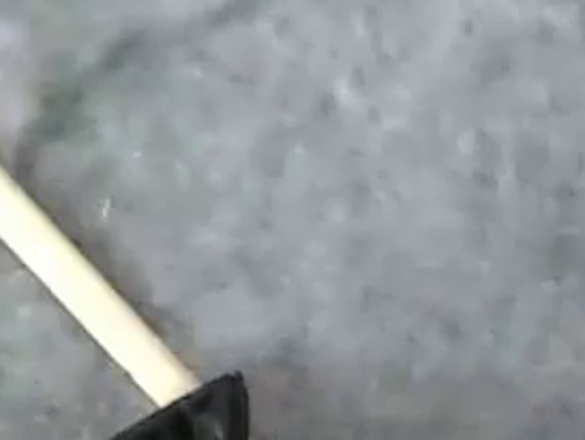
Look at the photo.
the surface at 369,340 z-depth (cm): 13
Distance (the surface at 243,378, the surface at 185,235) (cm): 2
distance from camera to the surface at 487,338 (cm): 13
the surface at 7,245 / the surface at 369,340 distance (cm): 5
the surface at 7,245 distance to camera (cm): 12
